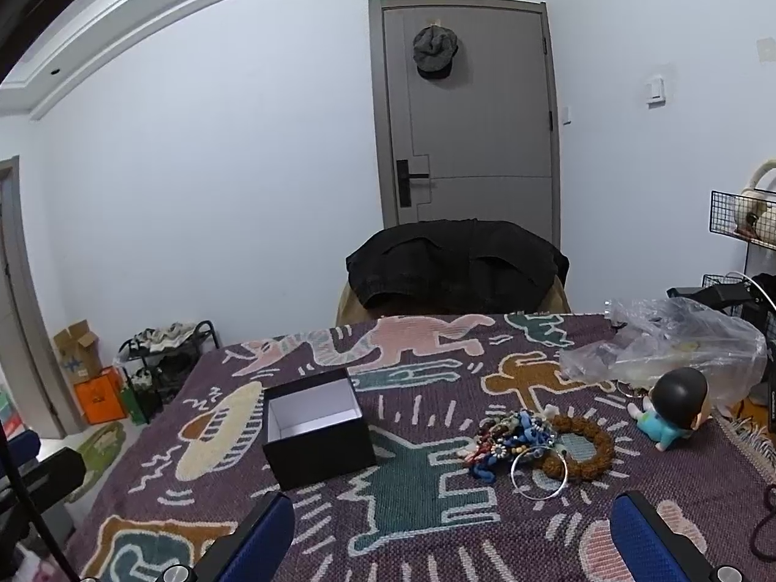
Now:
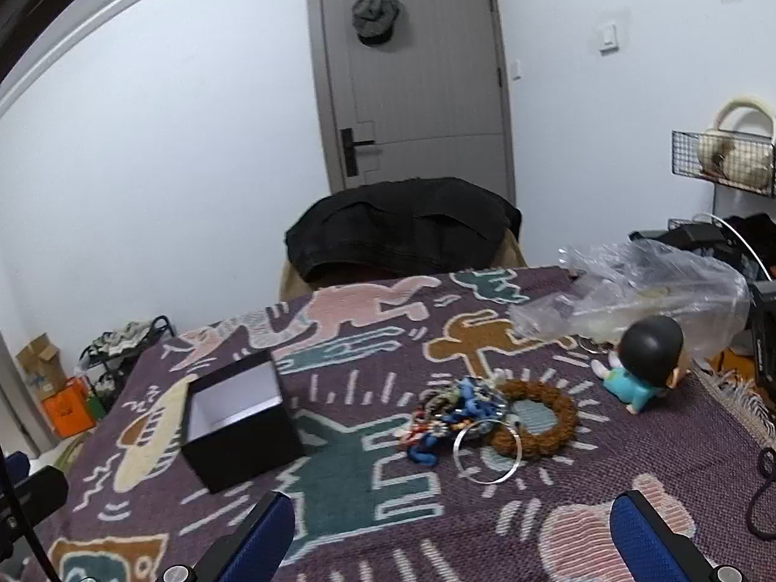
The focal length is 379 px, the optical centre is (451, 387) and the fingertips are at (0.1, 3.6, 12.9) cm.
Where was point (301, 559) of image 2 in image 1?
[374, 550]
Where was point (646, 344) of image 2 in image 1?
[675, 392]
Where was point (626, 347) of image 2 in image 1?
[658, 393]
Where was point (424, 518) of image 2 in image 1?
[485, 522]
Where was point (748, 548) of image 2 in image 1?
[750, 567]
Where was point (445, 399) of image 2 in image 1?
[505, 427]
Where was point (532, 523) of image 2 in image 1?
[574, 532]
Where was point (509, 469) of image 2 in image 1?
[555, 489]
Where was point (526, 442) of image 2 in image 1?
[571, 467]
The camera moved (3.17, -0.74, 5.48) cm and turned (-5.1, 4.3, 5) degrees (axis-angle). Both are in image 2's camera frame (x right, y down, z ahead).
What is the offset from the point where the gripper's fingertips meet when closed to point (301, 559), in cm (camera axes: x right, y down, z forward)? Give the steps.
In image 1: (374, 550)
Lens distortion: too large to triangulate
Depth: about 22.4 cm
Right of the camera: about -10.2 cm
Down from the camera: about 11.7 cm
Offset = (right, down, depth) - fingertips = (-10.2, 11.7, 22.4) - (0.1, 3.6, 12.9) = (-10.3, 8.1, 9.5) cm
Between the fingers? no
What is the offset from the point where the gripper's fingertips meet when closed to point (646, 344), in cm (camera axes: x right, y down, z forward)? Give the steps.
In image 1: (675, 392)
Lens distortion: too large to triangulate
Depth: about 28.0 cm
Right of the camera: about 16.0 cm
Down from the camera: about -3.5 cm
Offset = (right, down, depth) - fingertips = (16.0, -3.5, 28.0) - (0.1, 3.6, 12.9) = (15.9, -7.1, 15.1) cm
Between the fingers? no
